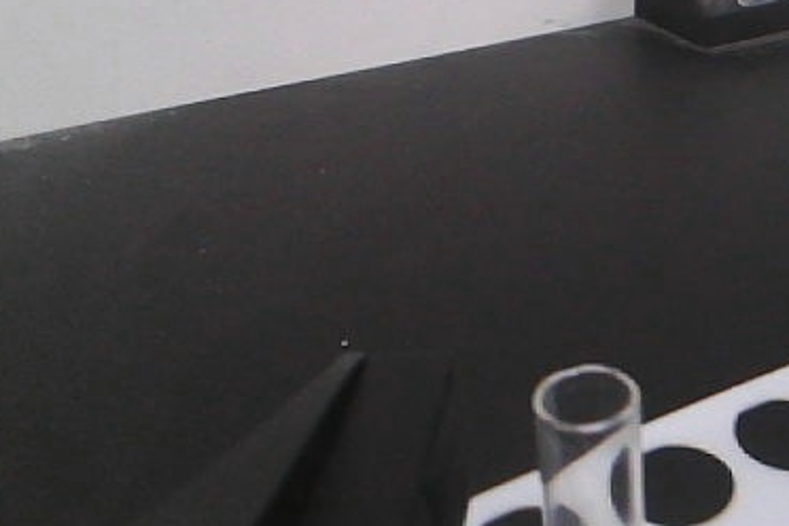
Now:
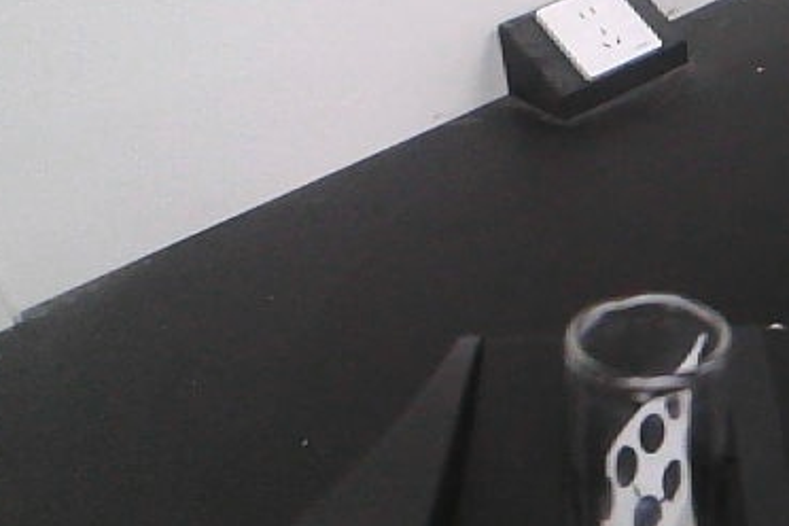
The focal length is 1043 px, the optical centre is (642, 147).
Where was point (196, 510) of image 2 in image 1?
[172, 404]
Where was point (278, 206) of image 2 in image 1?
[344, 82]
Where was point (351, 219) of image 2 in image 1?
[432, 107]
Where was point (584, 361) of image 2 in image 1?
on the gripper
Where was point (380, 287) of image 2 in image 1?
[463, 182]
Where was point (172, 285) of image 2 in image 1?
[197, 141]
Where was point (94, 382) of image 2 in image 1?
[70, 229]
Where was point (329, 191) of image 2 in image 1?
[409, 77]
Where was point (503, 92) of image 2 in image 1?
[629, 12]
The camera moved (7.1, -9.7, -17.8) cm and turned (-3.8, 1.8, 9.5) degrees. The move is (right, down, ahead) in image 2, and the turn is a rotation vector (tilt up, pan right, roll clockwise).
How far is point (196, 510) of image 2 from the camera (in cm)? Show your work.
Match in image 1: (172, 404)
Lens distortion: small
Without the rotation = (172, 404) rotated by (3.8, -1.8, -9.5) degrees = (184, 411)
Disparity in y = 411 - 510 = -99 px
Pixels from centre = 411 - 147 = 264 px
Depth = (focal length * move down - pixels from centre * move ahead) / disparity = (1043 * (-9.7) - 264 * (-17.8)) / (-99) = (-10117.1 - (-4699.2)) / (-99) = -5417.9 / (-99) = 54.7 cm
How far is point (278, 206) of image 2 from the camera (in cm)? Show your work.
Match in image 1: (344, 82)
Lens distortion: small
Without the rotation = (344, 82) rotated by (3.8, -1.8, -9.5) degrees = (294, 65)
Disparity in y = 65 - 206 = -141 px
Pixels from centre = 65 - 147 = -82 px
Depth = (focal length * move down - pixels from centre * move ahead) / disparity = (1043 * (-9.7) - (-82) * (-17.8)) / (-141) = (-10117.1 - 1459.6) / (-141) = -11576.7 / (-141) = 82.1 cm
